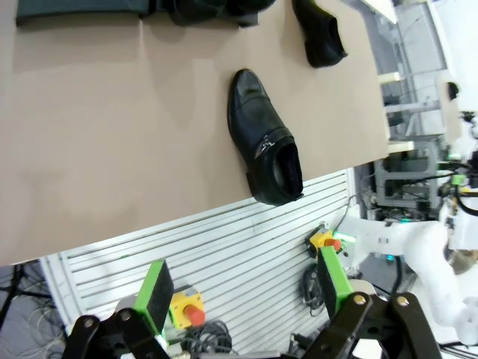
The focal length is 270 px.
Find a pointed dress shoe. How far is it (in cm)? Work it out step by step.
Position in the image: (265, 137)
Opposite edges: (238, 71), (286, 203)
Apparent size = sqrt((286 - 238)^2 + (203 - 71)^2) = 140 px
Real size ≈ 26.9 cm
Distance from the camera = focal length * real size / apparent size = 270 * 26.9 / 140 = 51.9 cm
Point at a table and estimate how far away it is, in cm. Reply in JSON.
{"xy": [113, 149], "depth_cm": 38.8}
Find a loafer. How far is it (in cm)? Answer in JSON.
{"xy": [320, 34], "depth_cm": 59.5}
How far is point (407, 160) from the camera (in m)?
2.31
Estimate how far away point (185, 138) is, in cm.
46.2
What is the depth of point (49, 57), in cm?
31.2
